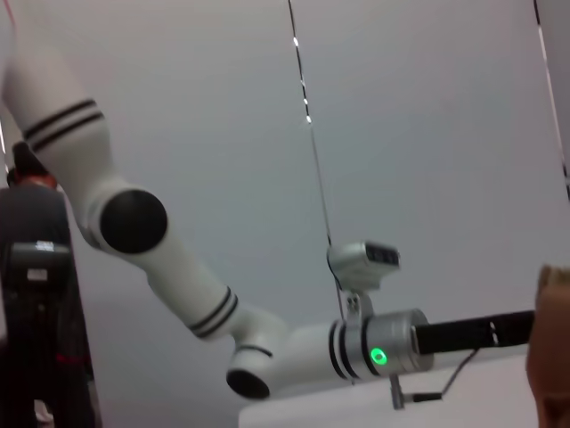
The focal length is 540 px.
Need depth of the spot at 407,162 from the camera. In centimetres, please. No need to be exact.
It's 90 centimetres away.
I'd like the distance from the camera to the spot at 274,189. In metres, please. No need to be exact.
It's 0.89 metres away.
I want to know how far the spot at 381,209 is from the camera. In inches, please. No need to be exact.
The depth is 35 inches.
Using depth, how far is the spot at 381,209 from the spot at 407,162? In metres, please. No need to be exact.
My estimate is 0.09 metres.
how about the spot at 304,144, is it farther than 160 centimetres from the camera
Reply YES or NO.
NO
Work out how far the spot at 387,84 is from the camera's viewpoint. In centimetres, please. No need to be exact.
It's about 90 centimetres away.
